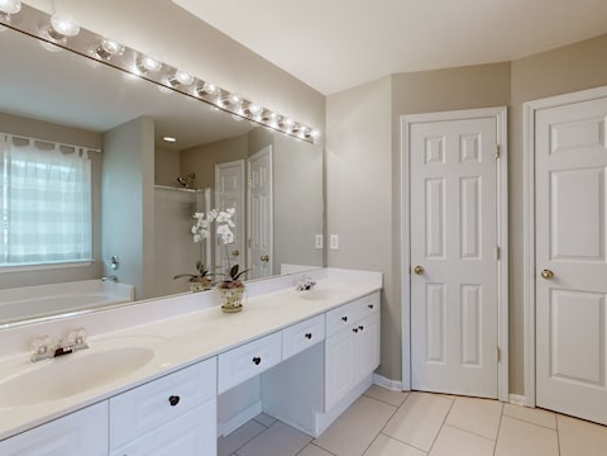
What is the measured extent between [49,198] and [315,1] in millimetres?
1558

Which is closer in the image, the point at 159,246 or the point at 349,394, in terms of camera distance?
the point at 159,246

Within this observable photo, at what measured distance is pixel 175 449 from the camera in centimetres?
110

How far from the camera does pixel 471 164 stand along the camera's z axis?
207 centimetres

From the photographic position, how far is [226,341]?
129 centimetres

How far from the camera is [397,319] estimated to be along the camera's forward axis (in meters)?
2.28

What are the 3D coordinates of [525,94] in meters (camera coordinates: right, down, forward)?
(1.54, -0.92, 1.92)

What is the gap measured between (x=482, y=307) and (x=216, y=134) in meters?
2.15

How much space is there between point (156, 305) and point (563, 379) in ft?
8.27

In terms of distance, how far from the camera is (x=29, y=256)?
1349 millimetres

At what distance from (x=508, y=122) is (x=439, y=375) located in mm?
1916

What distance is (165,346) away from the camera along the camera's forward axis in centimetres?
127

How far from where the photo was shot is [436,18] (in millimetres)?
1650

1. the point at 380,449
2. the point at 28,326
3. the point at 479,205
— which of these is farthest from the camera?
the point at 479,205

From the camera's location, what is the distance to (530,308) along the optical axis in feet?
6.27

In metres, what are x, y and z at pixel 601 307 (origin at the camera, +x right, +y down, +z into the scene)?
(1.87, 0.50, 1.69)

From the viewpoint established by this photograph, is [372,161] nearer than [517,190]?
No

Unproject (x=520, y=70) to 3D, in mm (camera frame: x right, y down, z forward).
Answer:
(1512, -1094, 1937)

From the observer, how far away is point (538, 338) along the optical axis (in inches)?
74.5

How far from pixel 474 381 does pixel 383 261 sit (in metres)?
1.09

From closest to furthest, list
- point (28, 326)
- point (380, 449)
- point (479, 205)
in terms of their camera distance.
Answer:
point (28, 326)
point (380, 449)
point (479, 205)

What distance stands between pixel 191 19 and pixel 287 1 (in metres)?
0.55

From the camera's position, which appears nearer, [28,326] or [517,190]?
[28,326]
